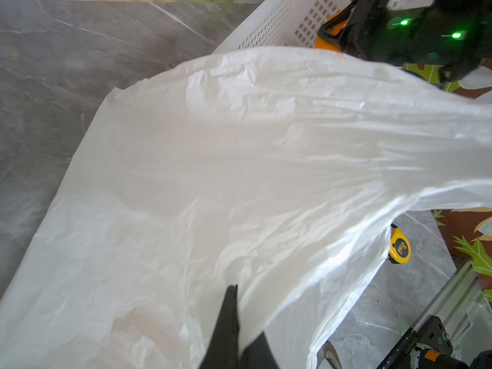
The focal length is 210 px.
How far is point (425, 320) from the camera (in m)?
0.426
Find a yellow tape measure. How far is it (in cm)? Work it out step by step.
Position in the image: (400, 250)
Edge pixels: (399, 263), (402, 231)
Size in pixels = sqrt((402 - 399)**2 + (263 - 231)**2) = 32 px
Real size ~ 6.0 cm
Distance = focal length * real size / size in pixels = 210 * 6.0 / 32 = 39.4 cm
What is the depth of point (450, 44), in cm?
20.6
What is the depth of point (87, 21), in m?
0.315
